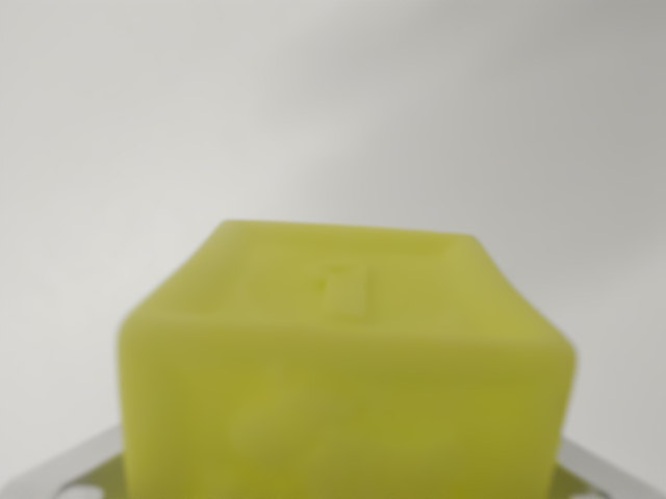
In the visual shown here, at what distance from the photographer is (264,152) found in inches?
13.78

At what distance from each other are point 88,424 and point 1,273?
0.13m

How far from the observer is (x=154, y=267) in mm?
375

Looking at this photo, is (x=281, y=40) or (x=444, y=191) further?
(x=444, y=191)

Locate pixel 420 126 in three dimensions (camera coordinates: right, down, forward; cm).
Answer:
(5.2, -8.2, 34.5)

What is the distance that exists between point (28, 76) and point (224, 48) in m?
0.13

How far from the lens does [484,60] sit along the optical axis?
0.33 metres

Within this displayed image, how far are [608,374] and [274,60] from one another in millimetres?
334

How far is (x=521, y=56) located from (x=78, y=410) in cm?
40.7

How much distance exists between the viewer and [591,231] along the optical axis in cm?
36.9

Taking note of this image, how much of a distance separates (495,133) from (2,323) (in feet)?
1.23

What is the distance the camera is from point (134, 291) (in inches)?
14.99

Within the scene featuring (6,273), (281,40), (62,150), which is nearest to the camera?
(281,40)

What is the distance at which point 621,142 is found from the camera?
35.0 centimetres

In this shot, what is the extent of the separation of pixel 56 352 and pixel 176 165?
17.3 cm

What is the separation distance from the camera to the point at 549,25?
327 mm

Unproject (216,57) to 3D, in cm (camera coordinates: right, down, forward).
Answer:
(-7.8, -12.1, 33.2)

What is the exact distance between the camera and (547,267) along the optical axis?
14.83 inches

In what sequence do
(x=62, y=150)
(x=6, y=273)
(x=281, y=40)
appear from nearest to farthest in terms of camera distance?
(x=281, y=40)
(x=62, y=150)
(x=6, y=273)

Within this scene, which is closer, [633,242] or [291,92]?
[291,92]

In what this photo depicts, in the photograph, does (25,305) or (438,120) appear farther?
(25,305)

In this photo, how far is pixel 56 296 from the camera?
38.2 centimetres

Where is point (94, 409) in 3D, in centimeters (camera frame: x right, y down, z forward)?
(-19.0, 12.2, 40.9)
